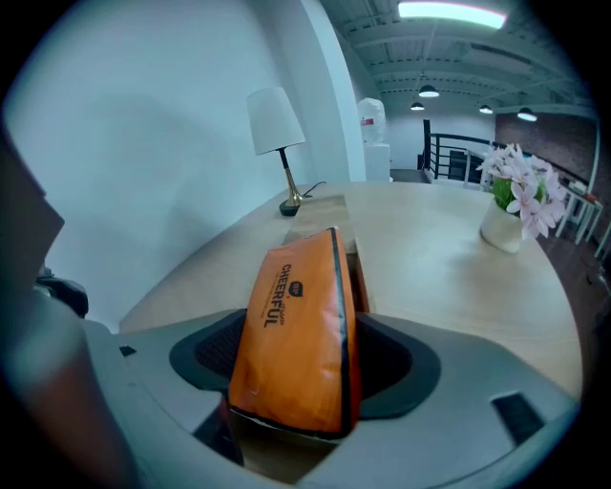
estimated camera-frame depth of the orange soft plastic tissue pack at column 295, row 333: 0.08 metres
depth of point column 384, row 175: 1.33 metres
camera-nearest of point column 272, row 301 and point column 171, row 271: point column 272, row 301
